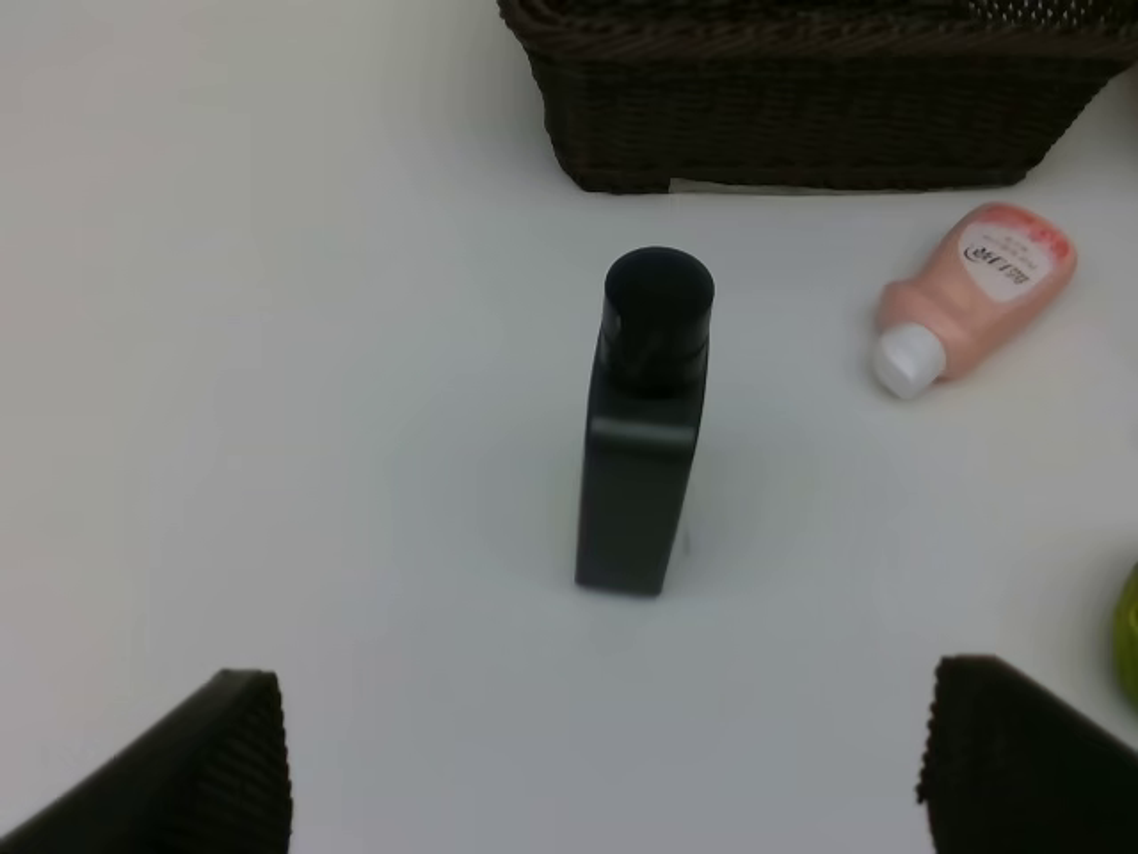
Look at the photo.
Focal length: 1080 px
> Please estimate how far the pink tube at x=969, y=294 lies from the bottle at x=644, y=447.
Approximately 21.5 cm.
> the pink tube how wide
Approximately 4.8 cm.
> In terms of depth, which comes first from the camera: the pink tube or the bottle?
The bottle.
